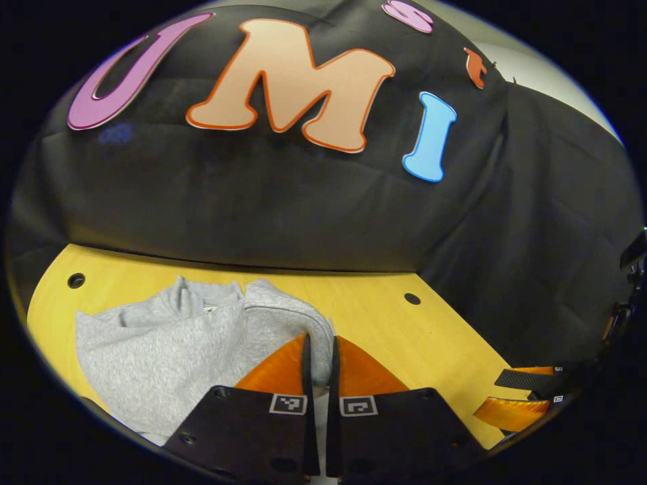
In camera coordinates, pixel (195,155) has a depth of 27 centimeters.
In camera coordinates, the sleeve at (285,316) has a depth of 15 centimeters.
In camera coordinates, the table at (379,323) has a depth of 40 centimeters.
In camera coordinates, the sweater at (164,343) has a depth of 16 centimeters.
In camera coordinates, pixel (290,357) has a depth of 10 centimeters.
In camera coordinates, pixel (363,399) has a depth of 6 centimeters.
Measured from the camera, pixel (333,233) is 43 centimeters away.
